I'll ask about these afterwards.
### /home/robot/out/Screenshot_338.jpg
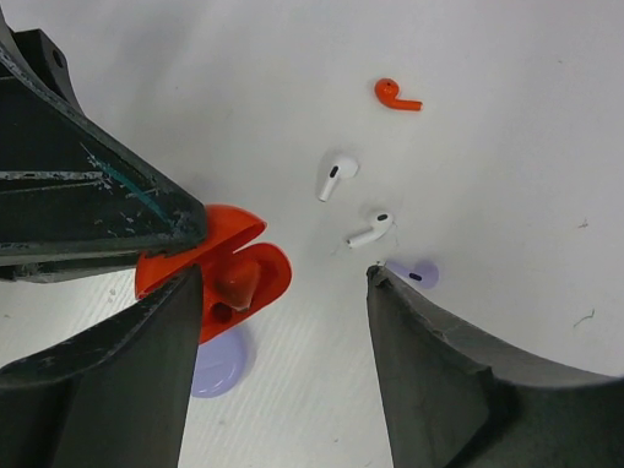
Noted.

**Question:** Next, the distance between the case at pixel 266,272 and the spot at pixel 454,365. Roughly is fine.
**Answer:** ~9 centimeters

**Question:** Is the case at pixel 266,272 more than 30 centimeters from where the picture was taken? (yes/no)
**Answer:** No

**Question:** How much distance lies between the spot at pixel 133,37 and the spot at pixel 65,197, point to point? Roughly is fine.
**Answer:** ~21 centimeters

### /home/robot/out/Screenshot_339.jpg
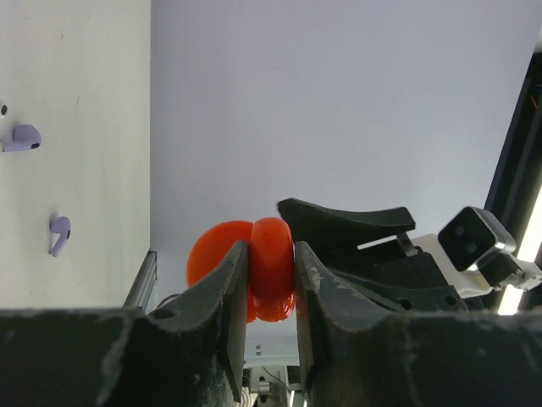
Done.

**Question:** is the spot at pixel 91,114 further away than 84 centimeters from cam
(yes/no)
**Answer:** No

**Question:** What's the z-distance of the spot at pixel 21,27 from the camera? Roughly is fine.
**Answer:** ~21 centimeters

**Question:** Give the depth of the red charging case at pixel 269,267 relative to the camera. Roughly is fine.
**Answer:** ~14 centimeters

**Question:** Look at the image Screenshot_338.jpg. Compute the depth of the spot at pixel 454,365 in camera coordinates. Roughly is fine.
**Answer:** ~8 centimeters

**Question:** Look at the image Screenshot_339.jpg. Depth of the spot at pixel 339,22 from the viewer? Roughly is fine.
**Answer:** ~73 centimeters

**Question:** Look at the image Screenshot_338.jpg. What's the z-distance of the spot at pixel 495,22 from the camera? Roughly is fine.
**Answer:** ~32 centimeters

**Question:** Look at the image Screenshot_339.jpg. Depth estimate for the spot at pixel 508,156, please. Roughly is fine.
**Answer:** ~219 centimeters

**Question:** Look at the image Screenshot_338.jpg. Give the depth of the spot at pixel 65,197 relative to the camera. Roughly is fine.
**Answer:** ~14 centimeters

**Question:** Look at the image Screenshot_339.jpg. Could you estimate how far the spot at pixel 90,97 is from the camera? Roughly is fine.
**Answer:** ~34 centimeters

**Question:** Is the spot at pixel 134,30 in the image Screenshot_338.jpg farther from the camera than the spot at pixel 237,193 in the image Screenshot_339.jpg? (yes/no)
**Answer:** No

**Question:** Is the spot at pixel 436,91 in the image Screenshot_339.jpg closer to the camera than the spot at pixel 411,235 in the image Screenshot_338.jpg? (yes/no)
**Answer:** No

